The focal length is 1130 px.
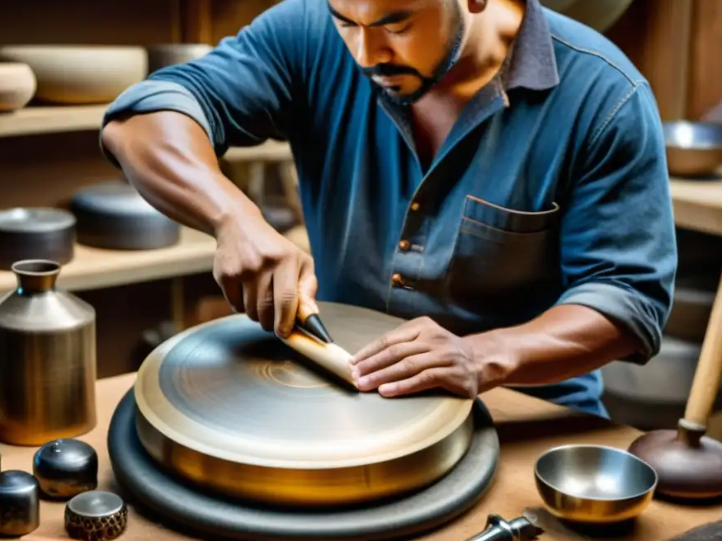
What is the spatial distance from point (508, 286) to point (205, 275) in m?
2.31

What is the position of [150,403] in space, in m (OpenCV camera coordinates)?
(-0.29, 0.18, 1.56)

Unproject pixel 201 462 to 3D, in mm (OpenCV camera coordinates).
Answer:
(-201, 242, 1427)

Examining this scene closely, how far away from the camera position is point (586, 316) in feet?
5.92

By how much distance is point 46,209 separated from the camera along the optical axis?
3.45 meters

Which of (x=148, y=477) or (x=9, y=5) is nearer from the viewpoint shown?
(x=148, y=477)

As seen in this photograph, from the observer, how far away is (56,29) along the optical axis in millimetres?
3749

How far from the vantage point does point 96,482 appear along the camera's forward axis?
1.56 m

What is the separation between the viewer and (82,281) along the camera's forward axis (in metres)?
3.37

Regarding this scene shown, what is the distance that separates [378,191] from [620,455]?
0.80m

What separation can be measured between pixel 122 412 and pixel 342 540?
452 mm

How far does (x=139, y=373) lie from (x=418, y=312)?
2.08 feet

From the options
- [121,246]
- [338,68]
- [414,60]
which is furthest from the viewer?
[121,246]

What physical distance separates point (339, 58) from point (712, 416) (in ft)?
7.12

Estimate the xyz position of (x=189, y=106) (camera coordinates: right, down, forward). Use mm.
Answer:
(-308, -294, 2038)

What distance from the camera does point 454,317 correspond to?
210 cm

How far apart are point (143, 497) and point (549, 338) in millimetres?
685

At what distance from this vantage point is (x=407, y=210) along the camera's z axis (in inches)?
82.4

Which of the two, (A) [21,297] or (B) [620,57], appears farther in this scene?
(B) [620,57]

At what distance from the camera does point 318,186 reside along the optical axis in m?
2.30

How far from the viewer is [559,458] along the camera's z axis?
5.20ft

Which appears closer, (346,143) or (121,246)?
(346,143)

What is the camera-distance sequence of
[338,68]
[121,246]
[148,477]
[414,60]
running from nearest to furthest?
[148,477] < [414,60] < [338,68] < [121,246]
